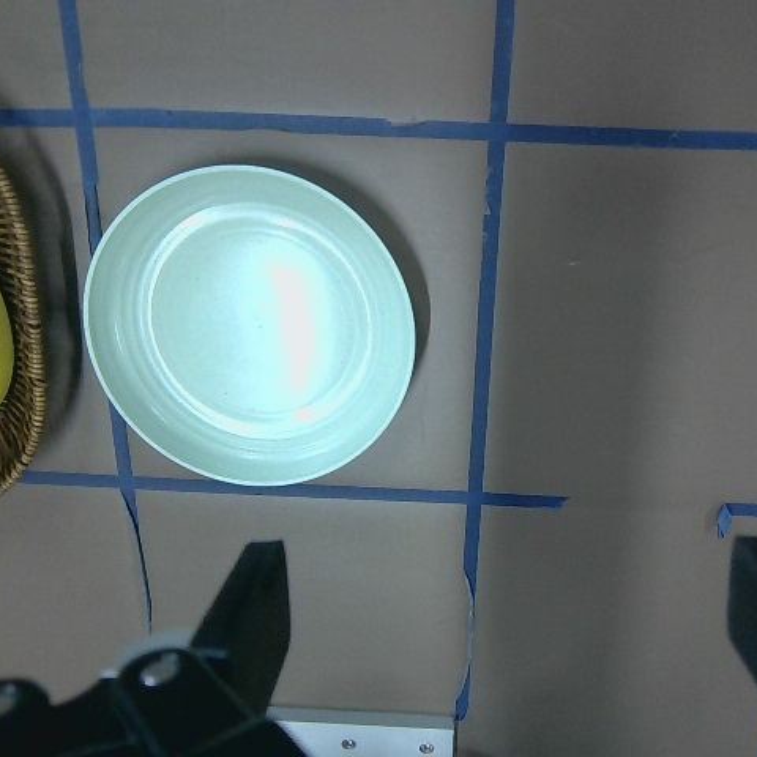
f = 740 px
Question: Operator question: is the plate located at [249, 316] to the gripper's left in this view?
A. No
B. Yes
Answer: B. Yes

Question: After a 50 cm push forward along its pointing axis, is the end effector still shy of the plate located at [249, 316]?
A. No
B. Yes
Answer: A. No

